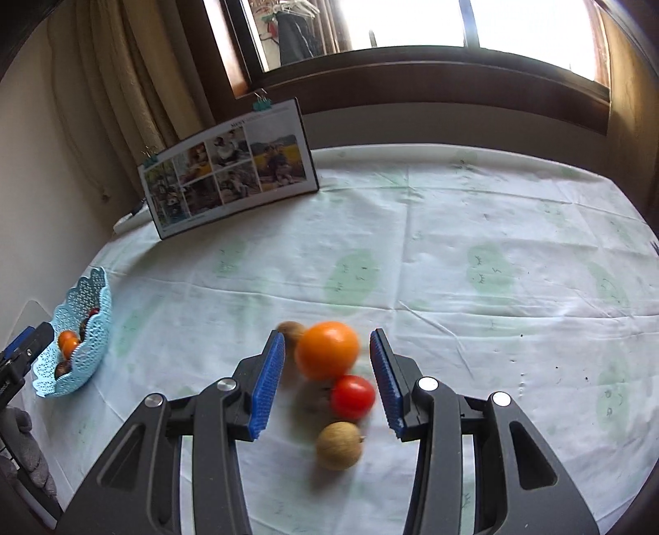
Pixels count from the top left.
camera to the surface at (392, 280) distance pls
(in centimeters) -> 20.7 cm.
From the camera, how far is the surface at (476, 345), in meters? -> 0.148 m.
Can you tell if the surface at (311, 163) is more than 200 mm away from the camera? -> Yes.
